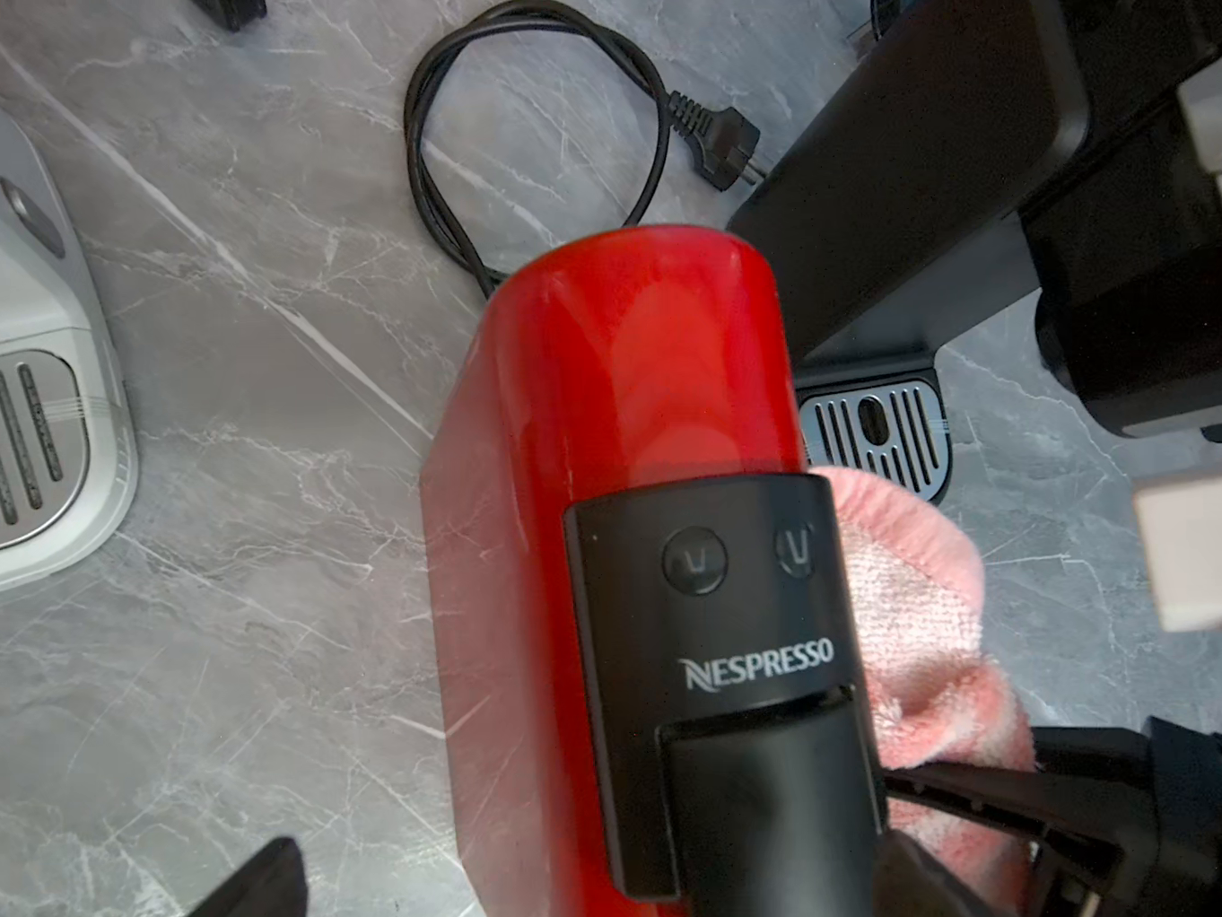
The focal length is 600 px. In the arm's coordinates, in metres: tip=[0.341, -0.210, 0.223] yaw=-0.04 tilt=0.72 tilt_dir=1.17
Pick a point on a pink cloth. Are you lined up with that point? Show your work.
Pink cloth: pixel (928, 632)
Going straight down, the gripper lands at: (549, 817)
Offset right in the picture ≈ 0.108 m
Offset up in the picture ≈ 0.036 m
Picture right, in the arm's axes = (cos(yaw), sin(yaw)) = (cos(-0.04), sin(-0.04)) = (0.999, -0.040)
Picture up, in the arm's axes = (-sin(yaw), cos(yaw)) = (0.040, 0.999)
Move = offset right × picture right + offset up × picture up = 0.108 × (0.999, -0.040) + 0.036 × (0.040, 0.999) = (0.109, 0.032) m
New position = tip + move = (0.341, -0.210) + (0.109, 0.032) = (0.450, -0.178) m
Distance to move = √(0.109² + 0.032²) = 0.114 m
Lined up (within 0.02 m)? 0.114 ≥ 0.02, so no
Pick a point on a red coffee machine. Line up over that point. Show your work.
Red coffee machine: pixel (618, 370)
Going straight down, the gripper lands at: (549, 817)
Offset right in the picture ≈ 0.009 m
Offset up in the picture ≈ 0.084 m
Picture right, in the arm's axes = (cos(yaw), sin(yaw)) = (cos(-0.04), sin(-0.04)) = (0.999, -0.040)
Picture up, in the arm's axes = (-sin(yaw), cos(yaw)) = (0.040, 0.999)
Move = offset right × picture right + offset up × picture up = 0.009 × (0.999, -0.040) + 0.084 × (0.040, 0.999) = (0.012, 0.084) m
New position = tip + move = (0.341, -0.210) + (0.012, 0.084) = (0.353, -0.126) m
Distance to move = √(0.012² + 0.084²) = 0.085 m
Lined up before moving (within 0.02 m)? 0.085 ≥ 0.02, so no
